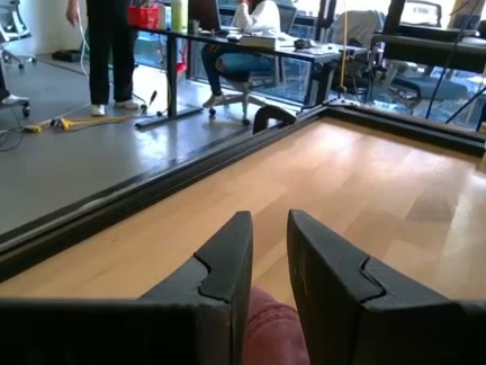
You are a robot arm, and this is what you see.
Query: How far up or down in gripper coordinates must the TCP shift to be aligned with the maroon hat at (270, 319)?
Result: Move 120 mm down.
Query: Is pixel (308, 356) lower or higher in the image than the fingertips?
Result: Pixel (308, 356) is lower in the image.
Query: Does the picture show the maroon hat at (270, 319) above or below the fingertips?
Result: In the picture, the maroon hat at (270, 319) is below the fingertips.
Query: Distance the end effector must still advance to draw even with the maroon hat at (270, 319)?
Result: 93 mm in the pointing direction.
